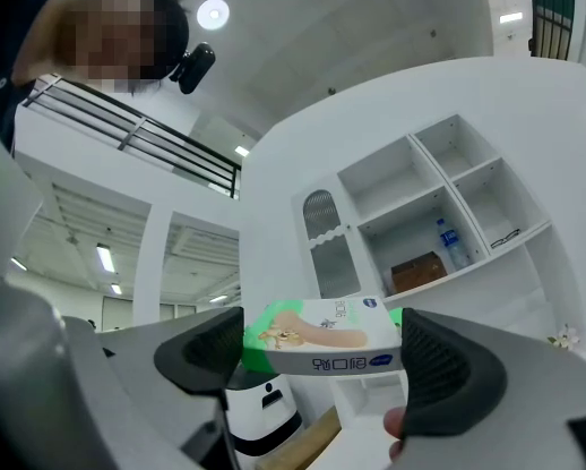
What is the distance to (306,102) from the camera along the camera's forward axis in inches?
158.39

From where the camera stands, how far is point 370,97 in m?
1.24

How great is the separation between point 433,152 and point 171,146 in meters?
3.33

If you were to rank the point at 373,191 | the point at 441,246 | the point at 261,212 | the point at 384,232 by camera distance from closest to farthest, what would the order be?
1. the point at 441,246
2. the point at 384,232
3. the point at 373,191
4. the point at 261,212

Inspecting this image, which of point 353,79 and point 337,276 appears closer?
point 337,276

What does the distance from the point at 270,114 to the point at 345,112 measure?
148.76 inches

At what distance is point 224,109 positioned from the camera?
3.82m

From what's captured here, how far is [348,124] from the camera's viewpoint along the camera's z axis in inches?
53.04

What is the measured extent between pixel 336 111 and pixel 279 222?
4.403ft

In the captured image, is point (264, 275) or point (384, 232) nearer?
point (384, 232)

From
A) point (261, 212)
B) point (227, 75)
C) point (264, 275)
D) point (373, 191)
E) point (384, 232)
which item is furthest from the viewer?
point (227, 75)

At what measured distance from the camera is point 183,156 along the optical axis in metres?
2.32

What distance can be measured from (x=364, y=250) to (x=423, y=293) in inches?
16.55

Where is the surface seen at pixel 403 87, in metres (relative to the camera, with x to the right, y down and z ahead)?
(0.938, -1.309, 1.002)

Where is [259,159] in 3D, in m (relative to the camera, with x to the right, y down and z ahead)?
(-0.533, -1.151, 2.479)

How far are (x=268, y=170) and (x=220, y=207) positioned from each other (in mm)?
821

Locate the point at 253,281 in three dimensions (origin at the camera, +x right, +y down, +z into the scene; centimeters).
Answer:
(-41.3, 48.6, 177.8)

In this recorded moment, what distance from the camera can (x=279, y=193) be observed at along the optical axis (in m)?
1.83

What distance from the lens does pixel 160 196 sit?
1660 mm

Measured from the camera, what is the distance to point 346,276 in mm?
701

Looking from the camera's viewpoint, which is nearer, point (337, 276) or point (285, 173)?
point (337, 276)

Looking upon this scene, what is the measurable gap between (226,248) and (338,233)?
2710 mm

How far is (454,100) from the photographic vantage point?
676 mm
